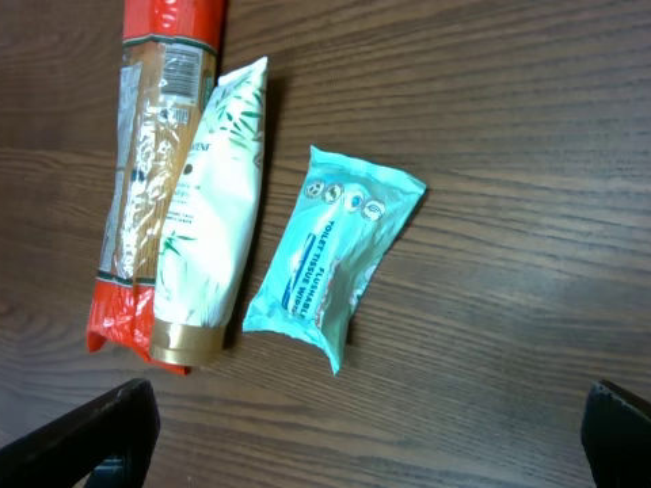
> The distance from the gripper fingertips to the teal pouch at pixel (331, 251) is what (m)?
The teal pouch at pixel (331, 251) is 0.172 m away.
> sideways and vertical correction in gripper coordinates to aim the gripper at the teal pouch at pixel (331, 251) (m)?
The in-plane displacement from the gripper axis to the teal pouch at pixel (331, 251) amounts to 0.022 m left and 0.043 m down.
